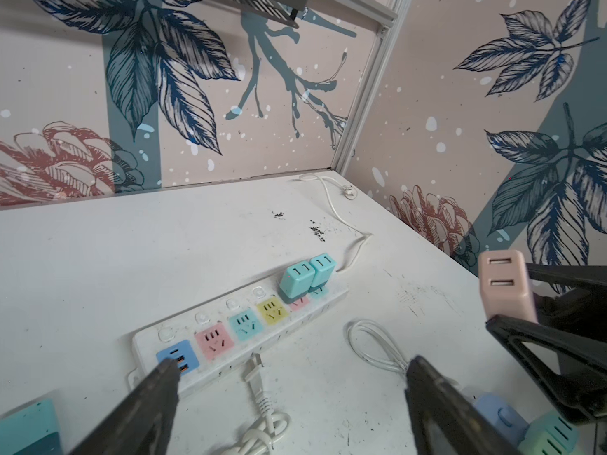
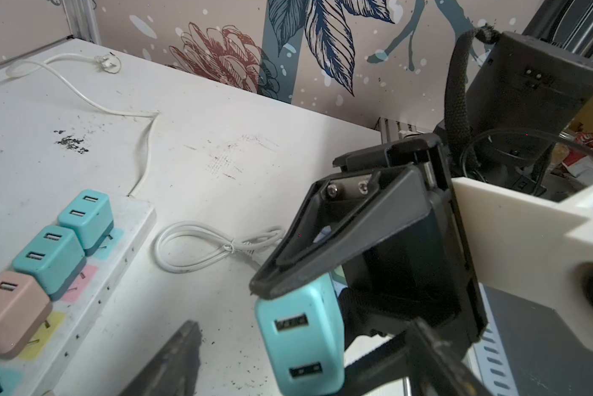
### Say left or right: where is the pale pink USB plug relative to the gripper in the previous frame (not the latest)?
Right.

